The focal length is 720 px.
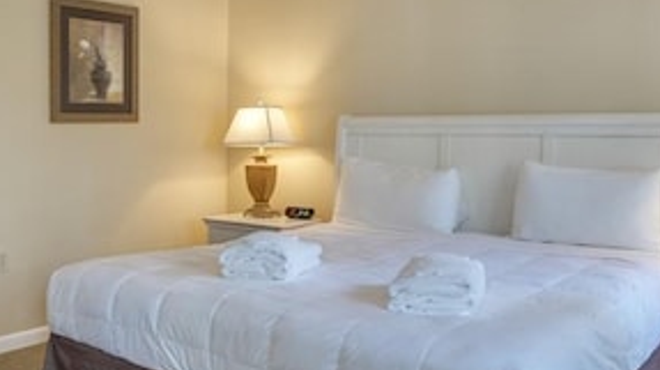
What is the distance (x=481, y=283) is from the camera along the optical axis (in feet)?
7.80

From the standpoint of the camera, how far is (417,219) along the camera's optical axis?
398cm

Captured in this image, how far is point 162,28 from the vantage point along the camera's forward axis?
16.3 ft

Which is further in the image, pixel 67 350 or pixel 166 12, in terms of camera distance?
pixel 166 12

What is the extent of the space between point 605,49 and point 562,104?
1.21 ft

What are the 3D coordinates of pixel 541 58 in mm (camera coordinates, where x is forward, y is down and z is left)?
(4087, -718, -1186)

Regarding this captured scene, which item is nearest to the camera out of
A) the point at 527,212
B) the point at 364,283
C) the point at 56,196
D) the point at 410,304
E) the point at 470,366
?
the point at 470,366

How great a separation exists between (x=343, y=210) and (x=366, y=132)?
611 millimetres

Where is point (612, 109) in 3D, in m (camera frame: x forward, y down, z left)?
(3.89, -0.41, -1.50)

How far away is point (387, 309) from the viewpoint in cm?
229

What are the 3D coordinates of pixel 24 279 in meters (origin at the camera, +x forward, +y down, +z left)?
(4.28, 0.55, 1.82)

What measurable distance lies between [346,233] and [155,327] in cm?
161

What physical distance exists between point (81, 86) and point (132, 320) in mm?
2304

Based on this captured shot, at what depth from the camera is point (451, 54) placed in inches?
174

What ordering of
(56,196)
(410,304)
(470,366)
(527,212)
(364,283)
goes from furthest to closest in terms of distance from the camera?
(56,196) → (527,212) → (364,283) → (410,304) → (470,366)

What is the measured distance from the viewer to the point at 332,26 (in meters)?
4.91

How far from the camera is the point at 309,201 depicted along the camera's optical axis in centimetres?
513

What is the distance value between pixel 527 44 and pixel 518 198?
3.07ft

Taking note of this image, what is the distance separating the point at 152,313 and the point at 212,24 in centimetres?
325

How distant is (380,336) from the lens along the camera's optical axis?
2086mm

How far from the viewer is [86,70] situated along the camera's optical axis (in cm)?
449

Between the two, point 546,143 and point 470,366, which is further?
point 546,143

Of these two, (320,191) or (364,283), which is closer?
(364,283)
